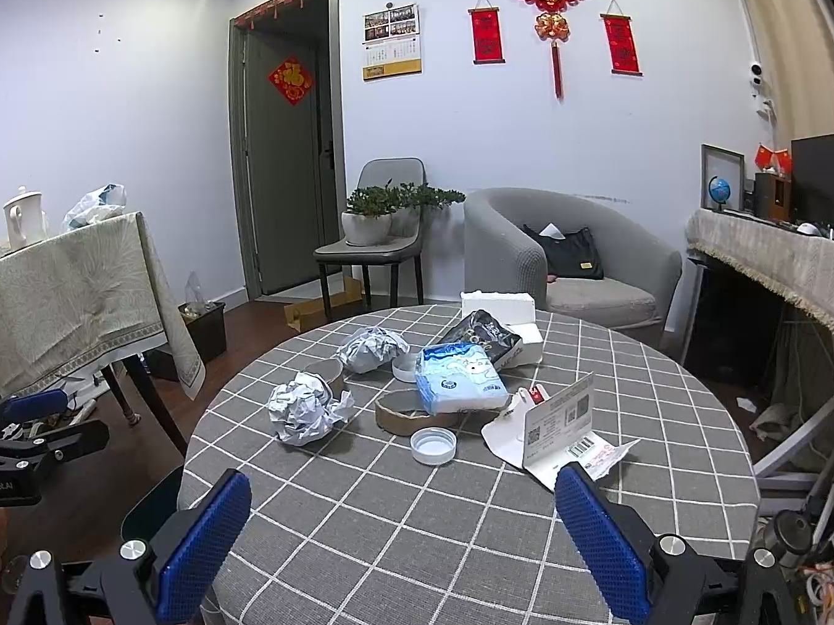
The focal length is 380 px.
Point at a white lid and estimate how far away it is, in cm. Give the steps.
Location: (434, 446)
Edge pixels: (410, 447), (456, 447)
Apparent span = 456 - 410 = 46 px
Real span: about 3.2 cm
Distance from the camera = focal length * real span / apparent span = 380 * 3.2 / 46 = 26.4 cm
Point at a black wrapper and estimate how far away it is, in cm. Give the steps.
Location: (480, 332)
Edge pixels: (455, 325), (520, 352)
Apparent span = sqrt((520 - 455)^2 + (352 - 325)^2) = 70 px
Real span: about 6.5 cm
Distance from the camera = focal length * real span / apparent span = 380 * 6.5 / 70 = 35.3 cm
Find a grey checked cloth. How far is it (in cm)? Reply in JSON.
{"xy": [434, 560], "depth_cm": 17.8}
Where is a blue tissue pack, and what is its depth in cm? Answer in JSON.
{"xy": [458, 378], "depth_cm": 27.0}
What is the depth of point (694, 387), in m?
0.302
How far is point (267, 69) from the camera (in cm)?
197.2
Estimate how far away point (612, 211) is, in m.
1.299
